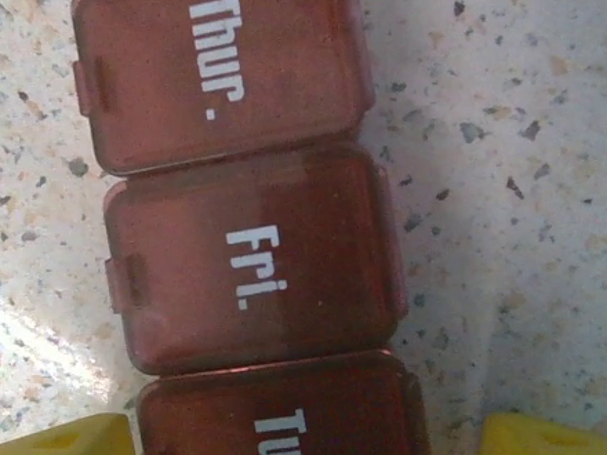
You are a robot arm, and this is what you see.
depth to the spot at 229,73: 76 mm
distance from camera to the containers at 247,248: 76 mm
the spot at 313,235 distance from viewpoint: 76 mm
the spot at 313,433 depth (from camera): 78 mm
the spot at 471,337 distance to camera: 92 mm
camera-to-spot at 273,87 distance: 76 mm
depth at the spot at 588,19: 91 mm
distance from camera to the spot at 500,80: 92 mm
